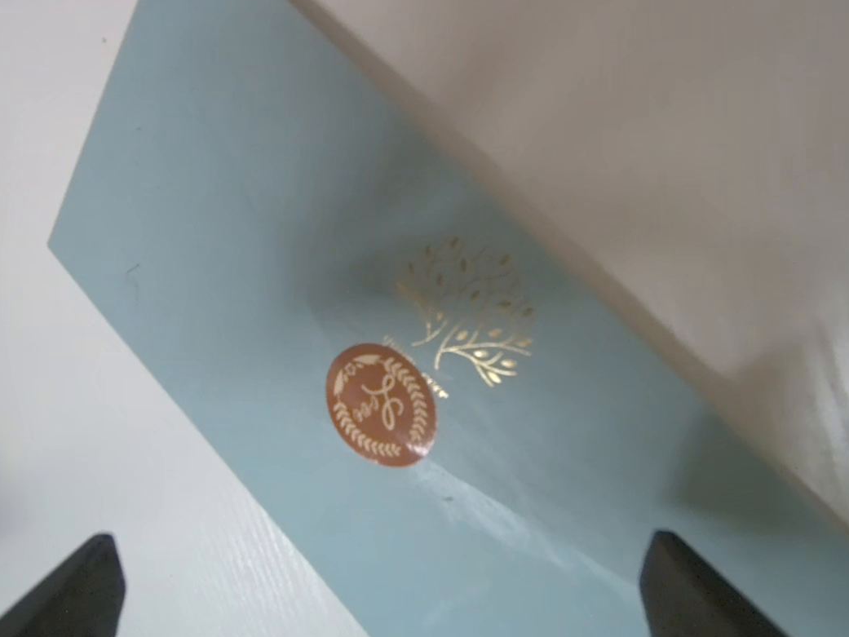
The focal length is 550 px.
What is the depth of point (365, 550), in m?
0.147
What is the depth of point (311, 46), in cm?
12.6
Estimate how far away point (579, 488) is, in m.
0.121
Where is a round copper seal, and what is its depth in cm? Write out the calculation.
Location: (375, 387)
Edges: (349, 348), (414, 462)
Size in pixels = √((414 - 349)² + (462 - 348)²) = 131 px
True size ≈ 3.1 cm
Depth = focal length · true size / size in pixels = 550 · 3.1 / 131 = 13.0 cm
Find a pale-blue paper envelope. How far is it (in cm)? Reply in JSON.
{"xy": [267, 208], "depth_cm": 13.9}
